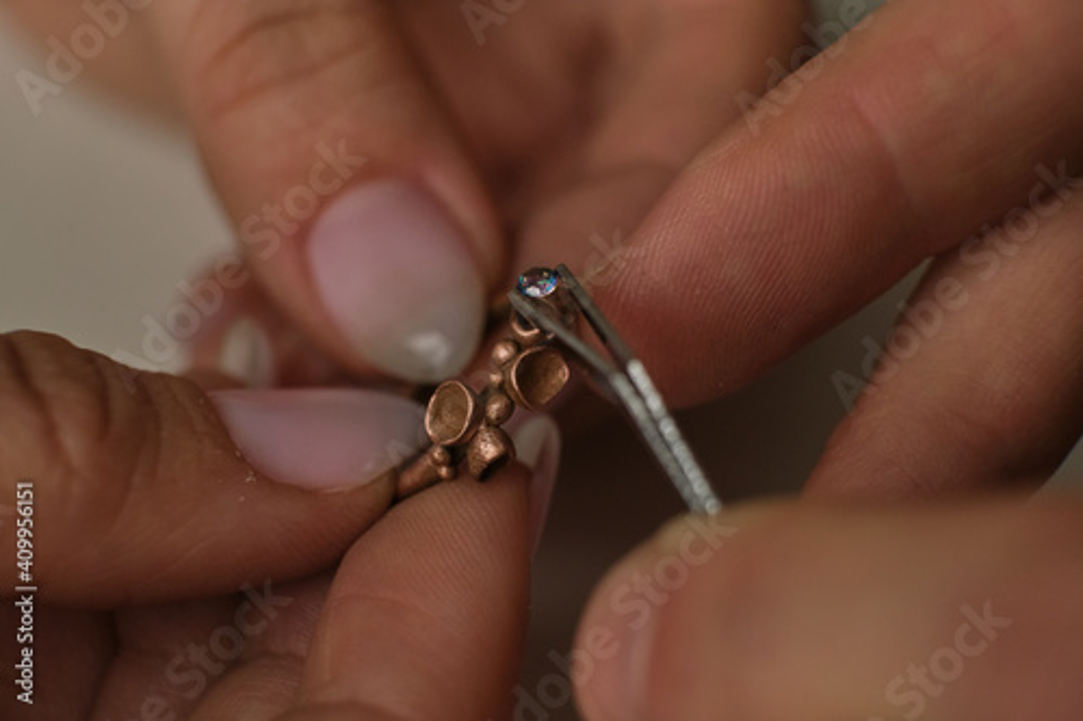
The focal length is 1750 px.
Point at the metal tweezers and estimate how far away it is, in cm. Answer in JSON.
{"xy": [624, 388], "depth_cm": 12.7}
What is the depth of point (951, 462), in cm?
15.3
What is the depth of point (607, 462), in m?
0.184
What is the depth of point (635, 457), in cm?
18.3
